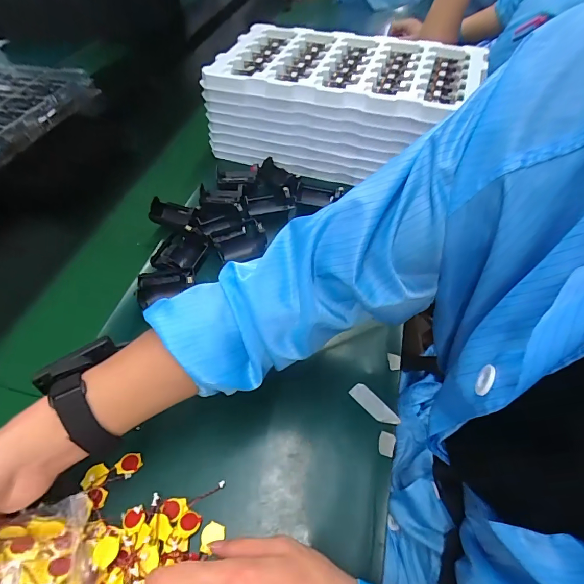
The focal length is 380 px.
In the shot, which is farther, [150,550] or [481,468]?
[481,468]

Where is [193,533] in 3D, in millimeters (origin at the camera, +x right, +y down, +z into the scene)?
(-87, 213, 321)

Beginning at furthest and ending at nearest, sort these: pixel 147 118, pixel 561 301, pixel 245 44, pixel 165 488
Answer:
1. pixel 147 118
2. pixel 245 44
3. pixel 165 488
4. pixel 561 301

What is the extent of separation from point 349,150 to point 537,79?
0.417m

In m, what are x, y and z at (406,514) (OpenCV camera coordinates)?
(0.136, 0.265, 0.440)

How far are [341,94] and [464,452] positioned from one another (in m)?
0.494

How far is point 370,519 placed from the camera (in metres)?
0.337

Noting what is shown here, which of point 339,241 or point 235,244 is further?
point 235,244

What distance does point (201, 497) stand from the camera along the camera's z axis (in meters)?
0.343

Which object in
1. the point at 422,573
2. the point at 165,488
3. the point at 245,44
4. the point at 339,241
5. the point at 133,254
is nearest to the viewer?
the point at 339,241

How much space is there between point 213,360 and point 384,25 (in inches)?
45.65

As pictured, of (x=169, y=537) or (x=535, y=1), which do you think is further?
(x=535, y=1)

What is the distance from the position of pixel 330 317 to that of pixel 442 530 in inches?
11.92

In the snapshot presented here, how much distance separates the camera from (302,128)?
611mm

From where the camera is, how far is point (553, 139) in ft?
0.652

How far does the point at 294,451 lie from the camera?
0.375 m

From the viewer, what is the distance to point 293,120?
0.607 metres

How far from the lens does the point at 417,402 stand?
484 millimetres

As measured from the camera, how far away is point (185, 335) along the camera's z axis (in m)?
0.301

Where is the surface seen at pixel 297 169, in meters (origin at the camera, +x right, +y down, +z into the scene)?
(0.010, -0.216, 0.676)

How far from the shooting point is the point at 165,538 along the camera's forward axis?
0.315 m

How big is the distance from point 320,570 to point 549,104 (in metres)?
0.333

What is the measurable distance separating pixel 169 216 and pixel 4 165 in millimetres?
378
